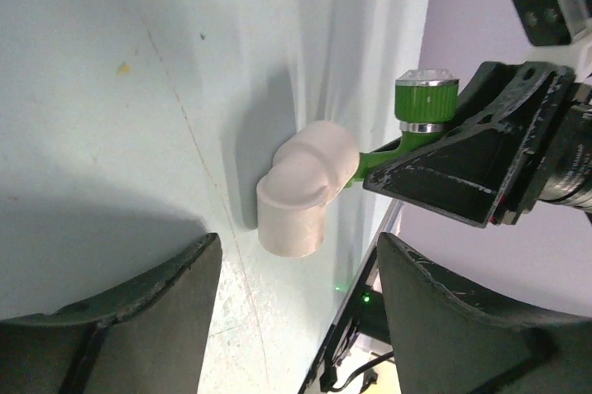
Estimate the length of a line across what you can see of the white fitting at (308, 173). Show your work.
Actual size: about 6.9 cm
Edge pixels: (271, 252), (332, 123)
Size in pixels = sqrt((332 - 271)^2 + (252 - 123)^2) = 143 px
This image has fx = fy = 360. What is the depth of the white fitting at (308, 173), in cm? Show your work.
Distance = focal length * actual size / size in pixels = 360 * 6.9 / 143 = 17.4 cm
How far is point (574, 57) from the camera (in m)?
0.204
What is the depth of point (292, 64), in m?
0.171
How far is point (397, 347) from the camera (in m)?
0.117
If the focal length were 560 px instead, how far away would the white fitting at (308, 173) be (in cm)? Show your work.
Distance = focal length * actual size / size in pixels = 560 * 6.9 / 143 = 27.0 cm
